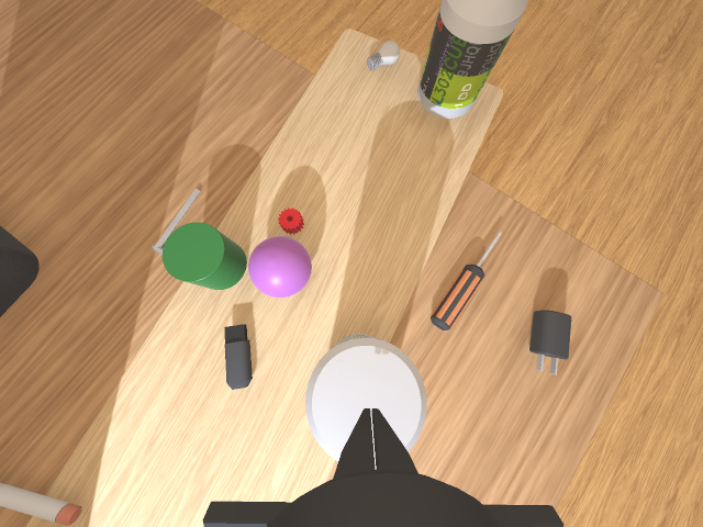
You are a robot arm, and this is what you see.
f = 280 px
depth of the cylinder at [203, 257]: 0.238 metres
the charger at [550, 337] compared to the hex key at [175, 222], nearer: The charger
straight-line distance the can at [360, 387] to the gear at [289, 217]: 0.192 metres
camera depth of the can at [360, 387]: 0.152 metres
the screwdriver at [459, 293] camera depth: 0.267 metres
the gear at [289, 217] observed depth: 0.292 metres
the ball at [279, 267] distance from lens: 0.234 metres
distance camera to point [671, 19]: 1.444 metres
